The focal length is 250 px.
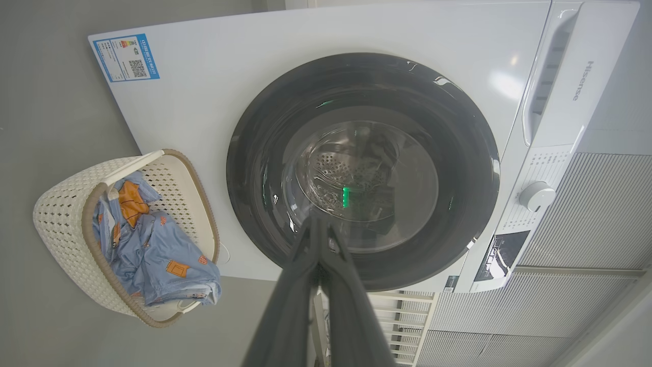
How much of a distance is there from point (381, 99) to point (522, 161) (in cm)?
25.8

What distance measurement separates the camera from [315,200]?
54.4cm

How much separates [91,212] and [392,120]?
1.385ft

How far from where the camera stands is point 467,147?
0.369 meters

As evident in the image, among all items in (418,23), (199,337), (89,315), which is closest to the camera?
(418,23)

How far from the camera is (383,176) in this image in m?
0.489

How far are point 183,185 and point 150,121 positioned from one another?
13.1cm

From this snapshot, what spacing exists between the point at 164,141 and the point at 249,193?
0.185 m

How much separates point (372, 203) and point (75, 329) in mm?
556

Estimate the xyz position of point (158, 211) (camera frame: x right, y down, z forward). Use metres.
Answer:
(-0.335, 0.072, 0.509)

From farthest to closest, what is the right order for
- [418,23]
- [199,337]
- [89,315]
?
[199,337]
[89,315]
[418,23]

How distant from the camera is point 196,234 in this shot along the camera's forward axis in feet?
1.813

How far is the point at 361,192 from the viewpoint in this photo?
52.2 centimetres

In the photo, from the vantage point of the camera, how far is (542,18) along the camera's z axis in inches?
11.72

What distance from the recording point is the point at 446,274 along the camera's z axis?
55.9cm

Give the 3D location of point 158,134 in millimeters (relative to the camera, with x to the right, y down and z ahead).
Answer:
(-303, -75, 462)

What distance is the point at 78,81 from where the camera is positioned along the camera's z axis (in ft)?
1.293

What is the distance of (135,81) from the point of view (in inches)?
16.28

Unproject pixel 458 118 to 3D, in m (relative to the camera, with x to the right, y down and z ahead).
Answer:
(0.184, -0.079, 0.346)

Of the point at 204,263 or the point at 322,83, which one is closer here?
the point at 322,83

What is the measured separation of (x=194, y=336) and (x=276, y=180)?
22.28 inches

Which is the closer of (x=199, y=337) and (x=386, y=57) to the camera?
(x=386, y=57)

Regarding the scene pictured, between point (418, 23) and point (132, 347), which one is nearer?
point (418, 23)
